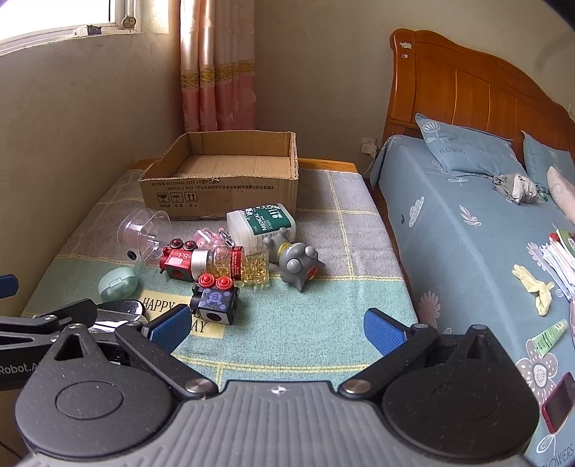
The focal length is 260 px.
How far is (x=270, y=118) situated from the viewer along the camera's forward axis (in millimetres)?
1398

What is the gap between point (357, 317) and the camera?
295mm

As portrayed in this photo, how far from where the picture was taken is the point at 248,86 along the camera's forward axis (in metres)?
1.033

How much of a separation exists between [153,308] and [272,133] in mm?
443

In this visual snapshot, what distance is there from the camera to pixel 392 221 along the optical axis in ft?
3.619

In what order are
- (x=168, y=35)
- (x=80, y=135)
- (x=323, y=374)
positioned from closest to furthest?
(x=323, y=374) → (x=80, y=135) → (x=168, y=35)

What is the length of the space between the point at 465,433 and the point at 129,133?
746 millimetres

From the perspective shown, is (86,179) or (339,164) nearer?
(86,179)

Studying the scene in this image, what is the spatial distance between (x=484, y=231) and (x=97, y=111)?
104.2cm

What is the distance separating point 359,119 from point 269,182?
49.31 inches

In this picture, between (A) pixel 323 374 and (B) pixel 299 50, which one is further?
(B) pixel 299 50

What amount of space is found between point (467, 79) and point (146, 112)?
1537 mm

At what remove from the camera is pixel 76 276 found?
319 millimetres

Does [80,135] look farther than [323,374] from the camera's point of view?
Yes

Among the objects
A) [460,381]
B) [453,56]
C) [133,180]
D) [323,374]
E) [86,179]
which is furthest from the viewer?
[453,56]

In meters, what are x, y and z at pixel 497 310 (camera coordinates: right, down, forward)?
(0.476, 0.141, 0.424)

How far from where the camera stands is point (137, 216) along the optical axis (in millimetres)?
315

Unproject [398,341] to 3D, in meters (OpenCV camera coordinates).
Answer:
(0.048, 0.039, 0.096)

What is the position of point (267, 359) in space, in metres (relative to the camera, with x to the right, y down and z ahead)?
(-0.010, 0.115, 0.255)

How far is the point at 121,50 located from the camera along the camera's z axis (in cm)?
42.2

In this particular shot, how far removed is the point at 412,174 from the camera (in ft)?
3.076

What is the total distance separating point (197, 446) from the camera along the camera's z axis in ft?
0.121

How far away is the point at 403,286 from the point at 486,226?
0.574 metres
